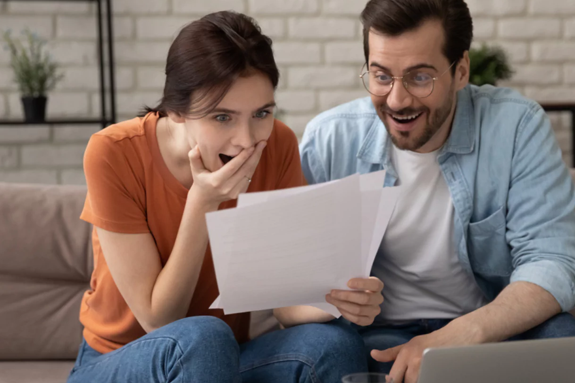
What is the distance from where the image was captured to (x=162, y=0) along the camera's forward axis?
2859 millimetres

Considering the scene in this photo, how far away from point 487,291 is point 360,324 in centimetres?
49

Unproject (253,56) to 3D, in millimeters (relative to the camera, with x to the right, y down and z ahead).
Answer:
(-59, -233, 1275)

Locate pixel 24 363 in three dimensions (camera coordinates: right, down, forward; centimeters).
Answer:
(-63, 41, 178)

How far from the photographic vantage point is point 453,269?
1.61 metres

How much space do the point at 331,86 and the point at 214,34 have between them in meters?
1.76

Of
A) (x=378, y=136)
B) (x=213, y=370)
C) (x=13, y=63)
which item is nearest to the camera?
(x=213, y=370)

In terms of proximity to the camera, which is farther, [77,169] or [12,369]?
[77,169]

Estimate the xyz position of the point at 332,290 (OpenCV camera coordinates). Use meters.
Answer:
(0.08, 0.17, 1.23)

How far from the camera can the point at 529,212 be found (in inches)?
60.7

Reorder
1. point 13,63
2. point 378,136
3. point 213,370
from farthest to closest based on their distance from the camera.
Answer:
1. point 13,63
2. point 378,136
3. point 213,370

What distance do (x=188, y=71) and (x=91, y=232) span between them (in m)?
0.74

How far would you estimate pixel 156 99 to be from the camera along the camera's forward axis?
2913 mm

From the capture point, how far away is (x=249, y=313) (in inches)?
62.2

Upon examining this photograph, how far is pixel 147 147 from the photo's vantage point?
55.8 inches

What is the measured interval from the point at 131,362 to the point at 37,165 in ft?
5.76

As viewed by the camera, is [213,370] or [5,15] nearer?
[213,370]

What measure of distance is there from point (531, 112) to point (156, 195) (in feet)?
2.72

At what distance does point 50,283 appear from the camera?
5.98 feet

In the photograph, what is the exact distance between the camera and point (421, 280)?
1.61 meters

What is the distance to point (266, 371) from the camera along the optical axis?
1.37 meters

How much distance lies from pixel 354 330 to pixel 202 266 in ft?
1.05

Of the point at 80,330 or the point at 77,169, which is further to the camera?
the point at 77,169
